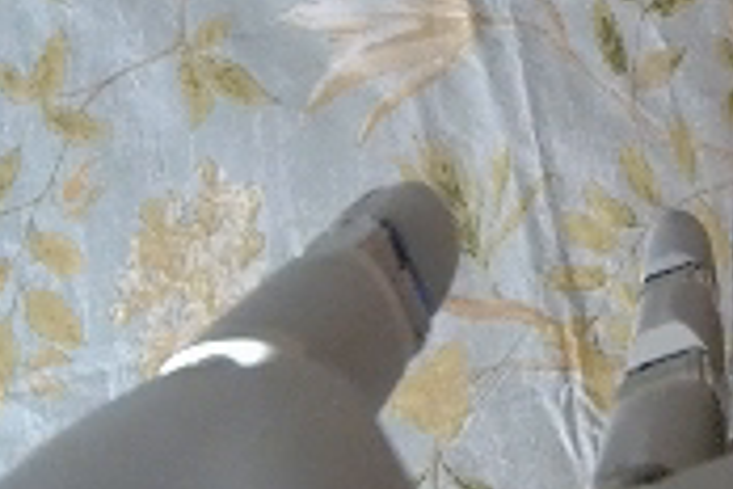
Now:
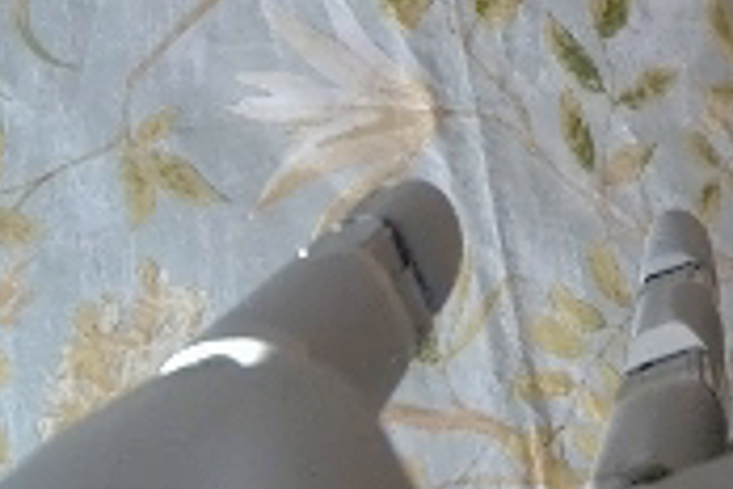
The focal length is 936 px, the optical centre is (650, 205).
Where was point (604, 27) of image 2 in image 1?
out of view
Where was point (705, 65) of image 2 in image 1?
out of view
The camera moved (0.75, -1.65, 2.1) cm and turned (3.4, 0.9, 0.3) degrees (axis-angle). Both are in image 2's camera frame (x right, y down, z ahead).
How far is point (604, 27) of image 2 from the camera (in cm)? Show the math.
Match in image 1: out of view, so can't triangulate
Depth by eye ≈ 48.9 cm
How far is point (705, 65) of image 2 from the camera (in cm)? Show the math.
Match in image 1: out of view, so can't triangulate
Depth by eye ≈ 49.2 cm
